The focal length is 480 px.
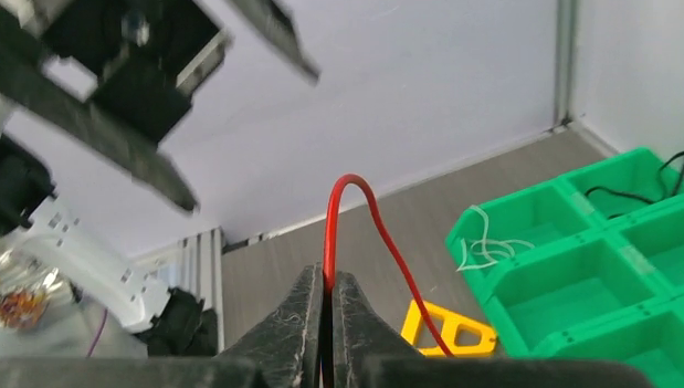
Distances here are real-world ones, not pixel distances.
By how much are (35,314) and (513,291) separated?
859 millimetres

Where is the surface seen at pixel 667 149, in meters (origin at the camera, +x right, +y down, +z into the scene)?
(0.492, -0.066, 0.725)

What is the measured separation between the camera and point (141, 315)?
590 mm

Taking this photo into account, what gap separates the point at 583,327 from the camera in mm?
522

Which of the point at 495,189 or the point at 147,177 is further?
the point at 495,189

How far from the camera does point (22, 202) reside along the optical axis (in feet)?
1.674

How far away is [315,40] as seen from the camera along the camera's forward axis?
789 millimetres

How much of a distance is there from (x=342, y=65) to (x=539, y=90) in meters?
0.396

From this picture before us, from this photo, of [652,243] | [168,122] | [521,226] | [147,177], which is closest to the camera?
[147,177]

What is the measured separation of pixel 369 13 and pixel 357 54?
6.8 cm

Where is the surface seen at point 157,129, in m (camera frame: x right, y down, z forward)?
(-0.113, -0.039, 0.295)

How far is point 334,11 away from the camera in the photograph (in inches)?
30.30

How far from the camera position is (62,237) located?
0.539 m

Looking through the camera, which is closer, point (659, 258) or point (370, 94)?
point (659, 258)

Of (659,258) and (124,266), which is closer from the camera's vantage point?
(124,266)

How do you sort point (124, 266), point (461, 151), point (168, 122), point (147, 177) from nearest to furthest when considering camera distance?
point (147, 177), point (168, 122), point (124, 266), point (461, 151)

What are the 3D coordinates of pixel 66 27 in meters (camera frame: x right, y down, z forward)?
(-0.144, -0.087, 0.253)

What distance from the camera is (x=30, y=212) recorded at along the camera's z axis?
1.703ft

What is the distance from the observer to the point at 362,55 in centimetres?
82.1

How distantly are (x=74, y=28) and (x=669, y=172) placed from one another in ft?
2.534

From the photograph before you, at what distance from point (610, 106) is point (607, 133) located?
53mm

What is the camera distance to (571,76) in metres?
0.906

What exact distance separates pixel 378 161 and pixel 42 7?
745 mm
